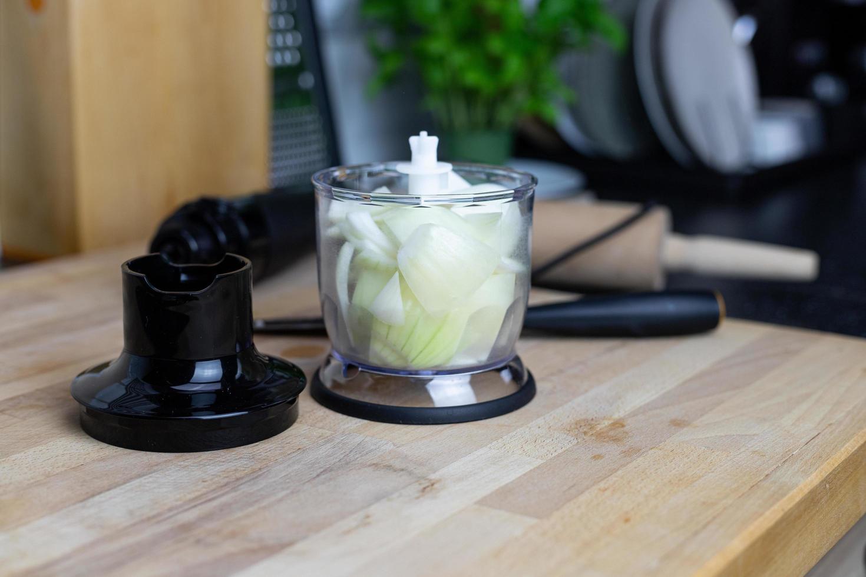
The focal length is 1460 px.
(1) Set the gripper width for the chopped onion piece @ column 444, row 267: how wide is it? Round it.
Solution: Roughly 5 cm.
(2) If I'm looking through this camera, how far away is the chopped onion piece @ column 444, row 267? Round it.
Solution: The depth is 68 cm.
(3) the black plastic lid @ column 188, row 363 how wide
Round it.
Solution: Around 10 cm, I'd say.
